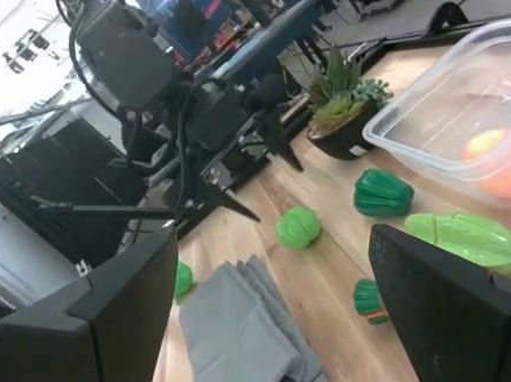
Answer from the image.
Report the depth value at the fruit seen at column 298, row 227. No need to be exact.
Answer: 17 inches.
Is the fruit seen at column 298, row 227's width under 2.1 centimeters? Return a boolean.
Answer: False
